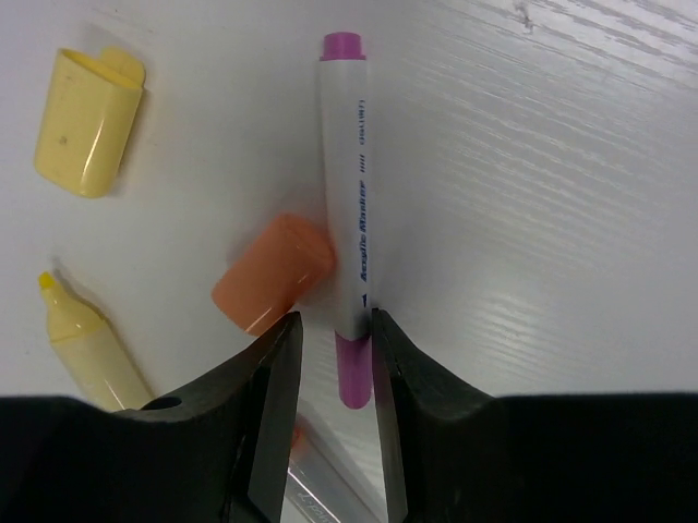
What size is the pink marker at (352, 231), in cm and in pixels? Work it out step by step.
Real span: about 12.5 cm
Edges: (340, 32), (363, 405)
Span in the image = sqrt((363 - 340)^2 + (405 - 32)^2) = 374 px
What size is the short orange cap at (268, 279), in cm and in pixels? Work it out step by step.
Real span: about 4.1 cm
Edges: (230, 318), (319, 229)
Span in the image = sqrt((319 - 230)^2 + (318 - 229)^2) = 126 px
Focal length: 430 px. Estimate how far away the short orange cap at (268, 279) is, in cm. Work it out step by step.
Depth = focal length * real span / span in the image = 430 * 4.1 / 126 = 14.0 cm
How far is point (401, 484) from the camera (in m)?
0.063
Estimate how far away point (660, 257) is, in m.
0.128
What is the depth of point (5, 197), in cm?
16.0
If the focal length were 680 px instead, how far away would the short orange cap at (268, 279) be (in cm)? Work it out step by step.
Depth = focal length * real span / span in the image = 680 * 4.1 / 126 = 22.1 cm
